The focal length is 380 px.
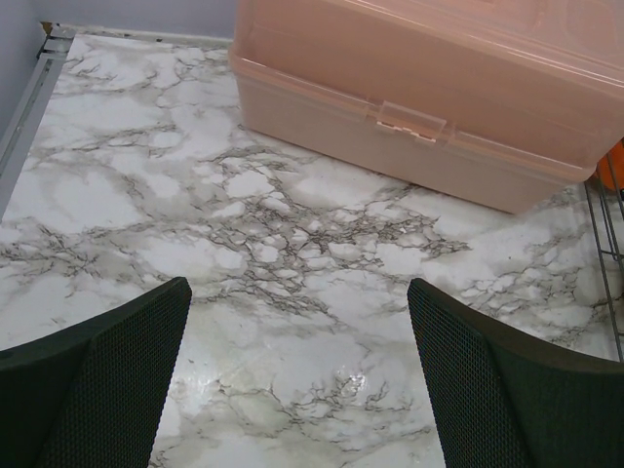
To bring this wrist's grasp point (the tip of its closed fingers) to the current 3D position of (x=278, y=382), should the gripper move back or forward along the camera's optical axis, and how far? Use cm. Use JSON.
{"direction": "forward", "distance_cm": 23.0}

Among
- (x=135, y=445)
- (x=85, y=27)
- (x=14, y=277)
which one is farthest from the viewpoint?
(x=85, y=27)

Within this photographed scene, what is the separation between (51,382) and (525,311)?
0.491 metres

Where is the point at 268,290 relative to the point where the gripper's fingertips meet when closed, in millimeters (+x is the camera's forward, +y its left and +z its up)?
(272, 44, -38)

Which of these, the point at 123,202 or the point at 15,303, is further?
the point at 123,202

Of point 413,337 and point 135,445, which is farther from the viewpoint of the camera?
point 413,337

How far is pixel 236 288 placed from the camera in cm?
41.7

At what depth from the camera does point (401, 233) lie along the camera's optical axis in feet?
1.572

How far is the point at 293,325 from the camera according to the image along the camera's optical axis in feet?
1.336

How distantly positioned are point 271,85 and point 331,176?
0.140 metres

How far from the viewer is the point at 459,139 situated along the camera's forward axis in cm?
41.0

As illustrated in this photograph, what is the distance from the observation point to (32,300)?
1.247 feet

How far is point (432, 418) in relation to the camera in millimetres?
384

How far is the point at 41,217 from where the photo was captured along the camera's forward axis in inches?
16.57

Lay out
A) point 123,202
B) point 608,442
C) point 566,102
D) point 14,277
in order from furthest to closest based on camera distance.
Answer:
point 123,202 → point 14,277 → point 566,102 → point 608,442

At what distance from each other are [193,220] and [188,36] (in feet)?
1.089

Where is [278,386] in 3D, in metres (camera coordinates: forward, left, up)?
(0.377, 0.036, -0.147)

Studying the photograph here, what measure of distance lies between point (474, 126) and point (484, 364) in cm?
37.2

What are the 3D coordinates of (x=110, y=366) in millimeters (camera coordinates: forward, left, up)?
(92, 50, -31)

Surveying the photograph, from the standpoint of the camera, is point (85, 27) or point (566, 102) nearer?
point (566, 102)

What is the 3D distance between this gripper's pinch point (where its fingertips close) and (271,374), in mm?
263

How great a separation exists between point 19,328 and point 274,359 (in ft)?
0.818

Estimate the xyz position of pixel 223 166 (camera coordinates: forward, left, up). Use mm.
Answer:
(486, 116, 92)

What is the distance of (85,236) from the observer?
0.418m

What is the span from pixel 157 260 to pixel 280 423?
21.4 cm

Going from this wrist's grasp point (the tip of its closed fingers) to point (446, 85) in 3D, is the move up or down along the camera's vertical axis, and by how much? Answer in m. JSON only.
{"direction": "up", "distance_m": 0.170}

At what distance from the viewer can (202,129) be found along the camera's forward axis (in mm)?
508
